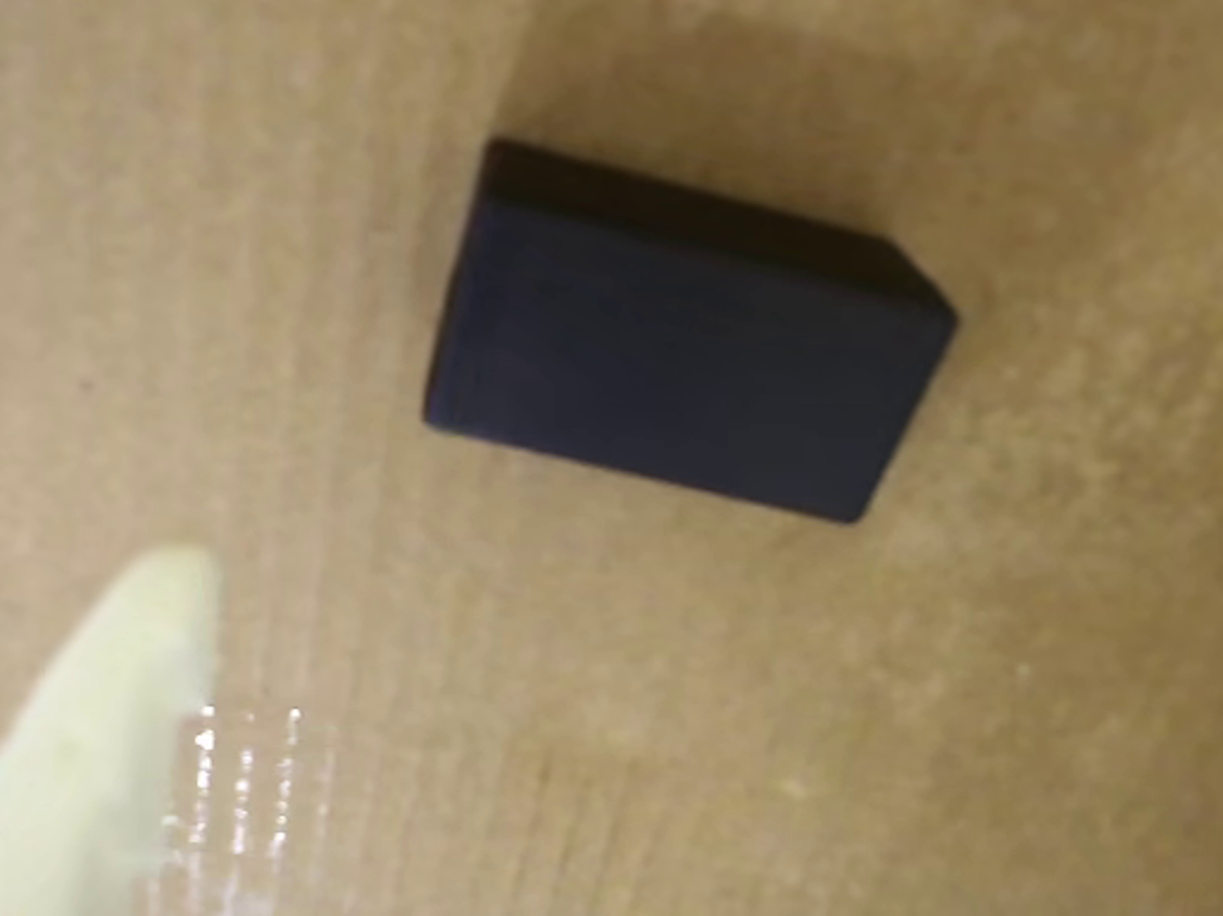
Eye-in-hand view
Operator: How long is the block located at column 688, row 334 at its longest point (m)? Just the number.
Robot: 0.034
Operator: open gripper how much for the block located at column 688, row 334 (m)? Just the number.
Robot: 0.021
